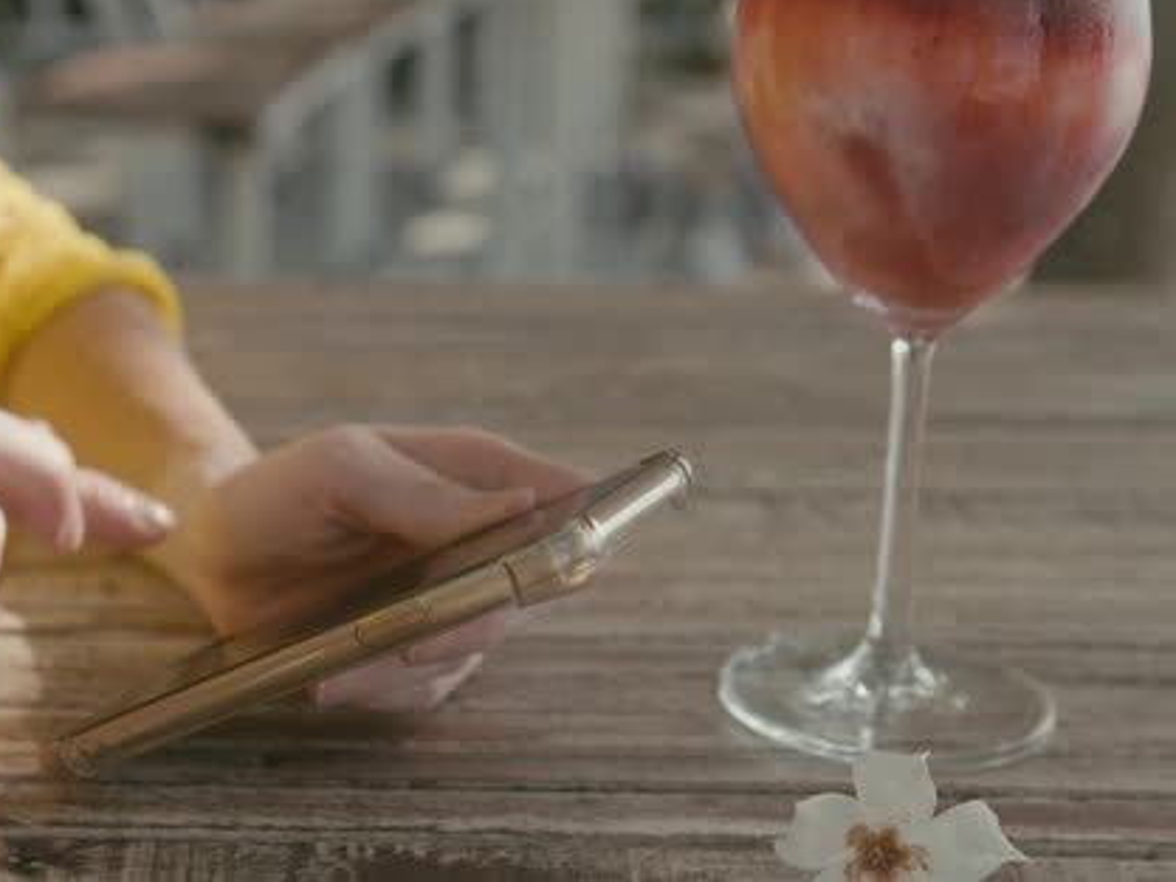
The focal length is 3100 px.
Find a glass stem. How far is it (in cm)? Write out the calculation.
Position in the image: (901, 505)
Edges: (886, 672), (915, 339)
Span in pixels = sqrt((915 - 886)^2 + (672 - 339)^2) = 334 px
Actual span ≈ 7.7 cm
Distance = focal length * actual span / span in pixels = 3100 * 7.7 / 334 = 71.5 cm
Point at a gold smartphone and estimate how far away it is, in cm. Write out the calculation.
Position in the image: (387, 612)
Edges: (60, 753), (686, 483)
Span in pixels = sqrt((686 - 60)^2 + (753 - 483)^2) = 682 px
Actual span ≈ 14.1 cm
Distance = focal length * actual span / span in pixels = 3100 * 14.1 / 682 = 64.1 cm
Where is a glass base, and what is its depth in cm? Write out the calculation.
Position in the image: (886, 703)
Edges: (720, 680), (1053, 722)
Span in pixels = sqrt((1053 - 720)^2 + (722 - 680)^2) = 336 px
Actual span ≈ 7.7 cm
Distance = focal length * actual span / span in pixels = 3100 * 7.7 / 336 = 71.0 cm
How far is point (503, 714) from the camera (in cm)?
70.7
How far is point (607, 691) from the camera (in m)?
0.72
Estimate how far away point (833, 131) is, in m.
0.68
